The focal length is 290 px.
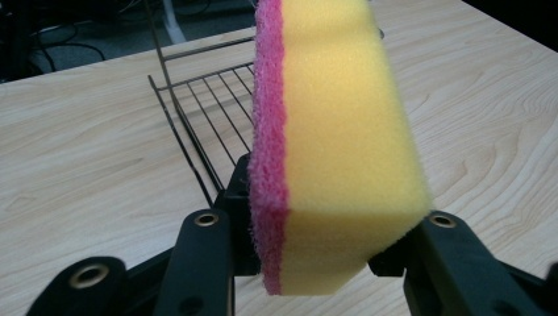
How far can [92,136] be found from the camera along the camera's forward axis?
11.61 inches

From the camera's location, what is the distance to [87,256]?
22.4 cm

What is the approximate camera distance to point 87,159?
10.91 inches

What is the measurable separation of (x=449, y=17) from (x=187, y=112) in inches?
19.17

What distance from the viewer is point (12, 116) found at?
30.2cm

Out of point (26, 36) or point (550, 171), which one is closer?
point (550, 171)

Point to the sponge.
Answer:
[336, 132]

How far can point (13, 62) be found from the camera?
1.182 metres

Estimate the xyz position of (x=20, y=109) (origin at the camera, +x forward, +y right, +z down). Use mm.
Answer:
(308, -281, -53)

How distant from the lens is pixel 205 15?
1.762 metres

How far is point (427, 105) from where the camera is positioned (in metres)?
0.358

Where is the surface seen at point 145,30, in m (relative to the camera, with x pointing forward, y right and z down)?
(1.566, -0.738, -0.703)

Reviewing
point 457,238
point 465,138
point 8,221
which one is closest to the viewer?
point 457,238

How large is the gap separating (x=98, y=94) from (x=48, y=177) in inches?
4.52

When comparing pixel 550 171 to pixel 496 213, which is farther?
pixel 550 171

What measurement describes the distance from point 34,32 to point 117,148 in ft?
5.589

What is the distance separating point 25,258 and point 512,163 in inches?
18.44

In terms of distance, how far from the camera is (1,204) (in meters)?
0.244
